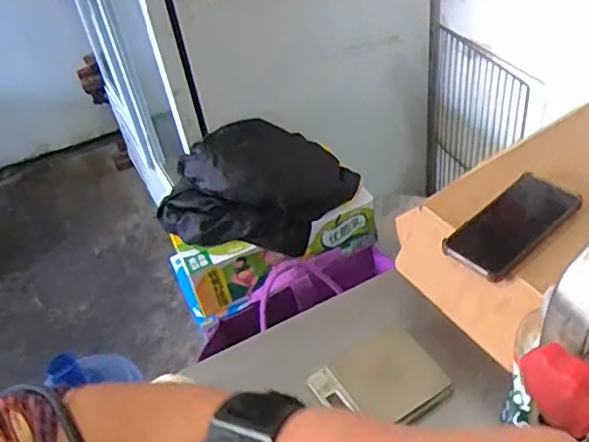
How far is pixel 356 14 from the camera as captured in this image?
45.85 inches

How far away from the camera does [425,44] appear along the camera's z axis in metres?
1.250

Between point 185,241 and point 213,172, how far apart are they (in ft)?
0.462

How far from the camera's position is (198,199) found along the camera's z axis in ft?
3.318

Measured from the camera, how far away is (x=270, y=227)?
3.293 feet

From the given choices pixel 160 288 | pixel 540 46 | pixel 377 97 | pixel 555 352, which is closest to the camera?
pixel 555 352

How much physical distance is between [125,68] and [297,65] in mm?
846

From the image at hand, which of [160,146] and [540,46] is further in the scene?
[160,146]

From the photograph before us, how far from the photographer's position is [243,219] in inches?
39.60

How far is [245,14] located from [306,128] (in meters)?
0.324

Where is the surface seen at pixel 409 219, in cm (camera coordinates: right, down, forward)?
(14.5, -0.3, 75.0)

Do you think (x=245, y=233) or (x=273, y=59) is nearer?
(x=245, y=233)

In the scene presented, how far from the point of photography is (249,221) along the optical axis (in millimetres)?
1001

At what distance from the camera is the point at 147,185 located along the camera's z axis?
228.3 cm

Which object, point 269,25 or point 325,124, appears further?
point 325,124

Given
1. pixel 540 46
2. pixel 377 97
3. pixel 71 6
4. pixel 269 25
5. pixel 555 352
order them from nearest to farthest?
pixel 555 352
pixel 540 46
pixel 269 25
pixel 377 97
pixel 71 6

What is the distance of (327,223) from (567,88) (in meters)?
0.458

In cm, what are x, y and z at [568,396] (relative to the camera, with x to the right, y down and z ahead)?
(13.0, 8.3, 27.9)

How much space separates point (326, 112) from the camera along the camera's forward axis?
131.0 centimetres

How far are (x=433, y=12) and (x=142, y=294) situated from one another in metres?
1.230

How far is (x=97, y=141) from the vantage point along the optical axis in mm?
2487

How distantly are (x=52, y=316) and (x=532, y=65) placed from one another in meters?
1.602

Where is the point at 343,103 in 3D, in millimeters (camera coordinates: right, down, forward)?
(107, -258, 1307)
